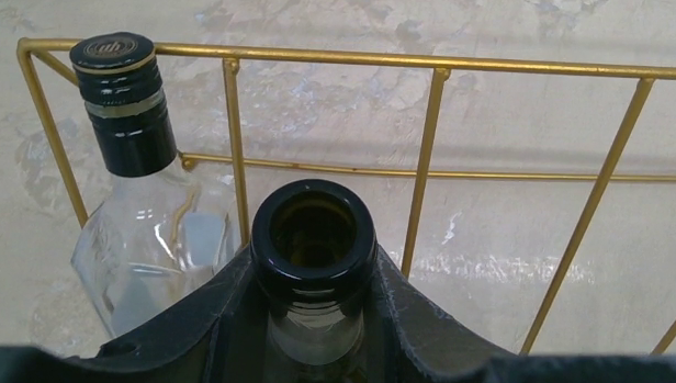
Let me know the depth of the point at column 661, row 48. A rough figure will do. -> 0.40 metres
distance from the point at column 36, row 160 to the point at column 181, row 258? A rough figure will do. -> 0.27 metres
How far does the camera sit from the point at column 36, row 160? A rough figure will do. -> 0.39 metres
